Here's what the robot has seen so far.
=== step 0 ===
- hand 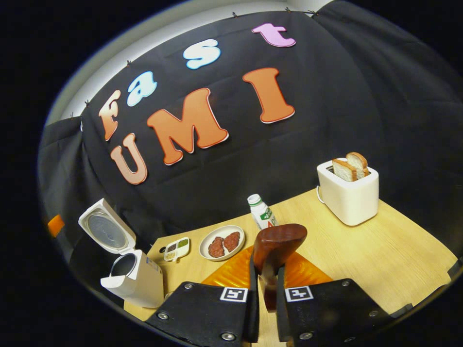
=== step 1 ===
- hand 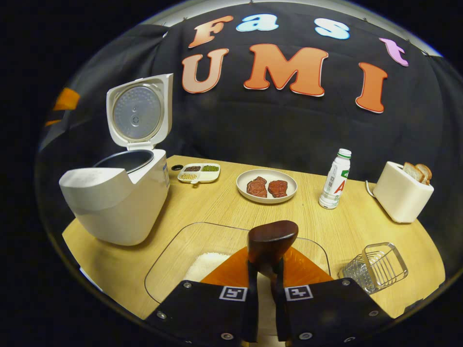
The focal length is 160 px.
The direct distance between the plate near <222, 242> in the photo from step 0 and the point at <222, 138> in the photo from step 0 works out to 48.3 cm.
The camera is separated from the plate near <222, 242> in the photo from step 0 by 55.3 cm.
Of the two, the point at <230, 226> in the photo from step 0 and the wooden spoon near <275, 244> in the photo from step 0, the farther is the point at <230, 226> in the photo from step 0.
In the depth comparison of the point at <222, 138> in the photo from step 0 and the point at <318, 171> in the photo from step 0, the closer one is the point at <318, 171> in the photo from step 0.
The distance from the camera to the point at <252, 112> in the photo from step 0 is 61.6 cm.
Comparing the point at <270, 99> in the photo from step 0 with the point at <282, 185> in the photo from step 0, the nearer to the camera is the point at <270, 99> in the photo from step 0.
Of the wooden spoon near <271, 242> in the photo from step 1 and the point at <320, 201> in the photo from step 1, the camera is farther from the point at <320, 201> in the photo from step 1.
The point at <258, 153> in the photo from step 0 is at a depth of 67.1 cm.
